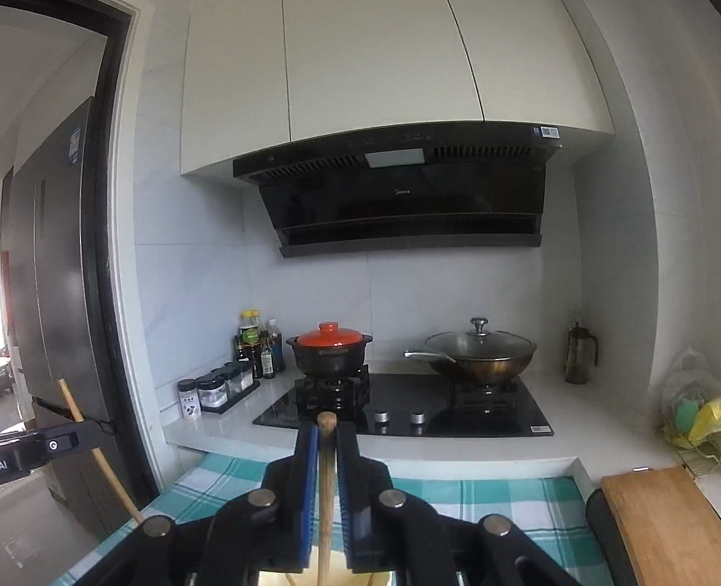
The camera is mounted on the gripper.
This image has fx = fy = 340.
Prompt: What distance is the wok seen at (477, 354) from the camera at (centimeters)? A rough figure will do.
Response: 77 centimeters

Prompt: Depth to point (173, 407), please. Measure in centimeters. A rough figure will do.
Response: 82 centimeters

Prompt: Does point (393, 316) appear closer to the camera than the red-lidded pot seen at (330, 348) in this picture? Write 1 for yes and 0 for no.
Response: 0

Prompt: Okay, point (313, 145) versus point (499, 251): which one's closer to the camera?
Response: point (313, 145)

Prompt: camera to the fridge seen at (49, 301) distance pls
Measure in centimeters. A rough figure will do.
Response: 80 centimeters

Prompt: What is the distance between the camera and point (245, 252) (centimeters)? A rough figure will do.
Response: 128 centimeters

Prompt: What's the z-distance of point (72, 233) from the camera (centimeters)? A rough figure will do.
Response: 73 centimeters

